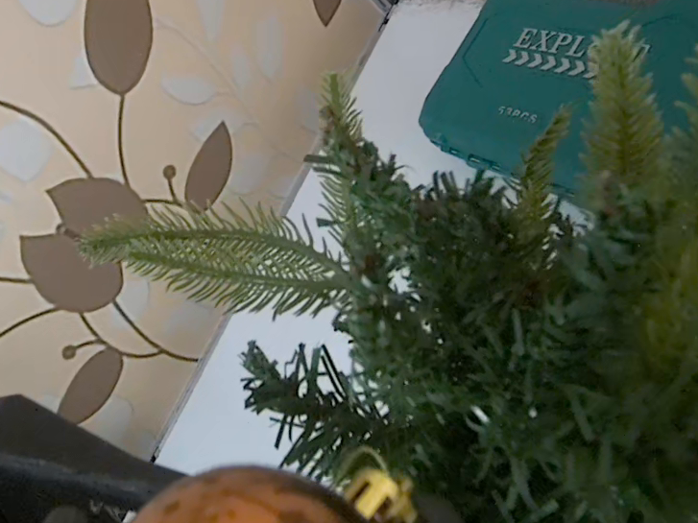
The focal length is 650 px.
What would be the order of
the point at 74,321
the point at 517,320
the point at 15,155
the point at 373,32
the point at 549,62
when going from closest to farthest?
the point at 517,320 < the point at 549,62 < the point at 15,155 < the point at 74,321 < the point at 373,32

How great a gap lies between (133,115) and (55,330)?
0.820 feet

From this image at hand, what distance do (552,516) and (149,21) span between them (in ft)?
2.133

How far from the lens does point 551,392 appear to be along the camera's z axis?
14.7cm

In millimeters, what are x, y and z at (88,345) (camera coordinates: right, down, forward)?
(-314, 93, 746)

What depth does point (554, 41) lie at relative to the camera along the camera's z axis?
1.911 feet

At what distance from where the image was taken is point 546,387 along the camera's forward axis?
149mm

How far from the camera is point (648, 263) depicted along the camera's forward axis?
130 millimetres

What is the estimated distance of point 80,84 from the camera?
645mm

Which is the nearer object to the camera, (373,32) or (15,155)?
(15,155)

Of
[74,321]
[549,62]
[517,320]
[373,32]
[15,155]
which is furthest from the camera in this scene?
[373,32]

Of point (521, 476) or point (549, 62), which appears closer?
point (521, 476)

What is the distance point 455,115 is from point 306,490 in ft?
1.851

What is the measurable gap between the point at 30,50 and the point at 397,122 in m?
0.407

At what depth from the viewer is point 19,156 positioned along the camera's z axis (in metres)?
0.625

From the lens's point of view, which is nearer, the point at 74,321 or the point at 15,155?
the point at 15,155

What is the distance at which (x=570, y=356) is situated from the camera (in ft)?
0.466

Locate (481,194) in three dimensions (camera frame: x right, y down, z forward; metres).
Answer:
(0.031, -0.016, 0.166)

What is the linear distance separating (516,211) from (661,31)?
0.433 metres

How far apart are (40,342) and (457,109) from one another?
51.0 cm

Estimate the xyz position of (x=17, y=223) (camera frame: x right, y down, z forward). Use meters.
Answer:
(-0.359, -0.038, 0.647)

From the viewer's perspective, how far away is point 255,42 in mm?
769

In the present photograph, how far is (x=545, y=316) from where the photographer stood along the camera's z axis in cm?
14.3
